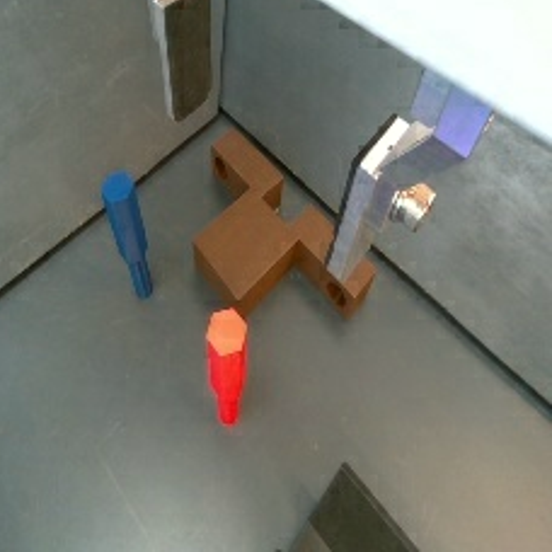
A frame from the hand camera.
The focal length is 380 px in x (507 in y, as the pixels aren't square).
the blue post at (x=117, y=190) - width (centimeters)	1.9
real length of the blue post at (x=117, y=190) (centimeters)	9.5
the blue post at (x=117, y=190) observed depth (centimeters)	25.6
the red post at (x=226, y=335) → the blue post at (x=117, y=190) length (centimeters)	11.1
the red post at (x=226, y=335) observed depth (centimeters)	20.6
